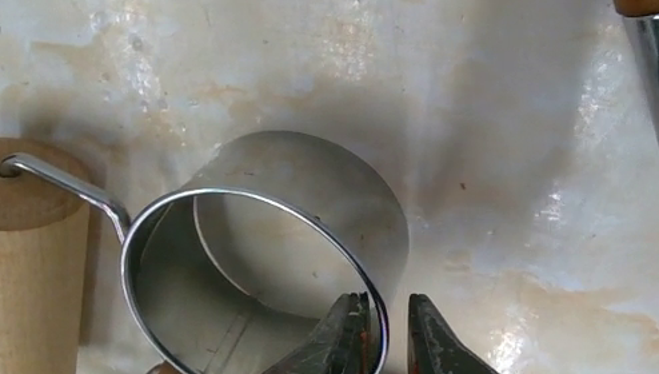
Operator: Give the 3D distance separating the point at column 419, row 22 and the point at column 438, row 209.
Robot: 4.9 centimetres.
Operator: How far does the camera sit from the point at column 622, row 140?
Robot: 13.0 centimetres.
Operator: Which is more close to camera, the point at column 203, row 322 or the point at column 346, row 86?
Robot: The point at column 346, row 86.
Operator: In this image, which is closer: the point at column 419, row 22 or the point at column 438, row 209?
Robot: The point at column 419, row 22.
Operator: Could you work out the distance between the point at column 446, row 51 and the point at column 346, row 86?
Robot: 2.6 centimetres.
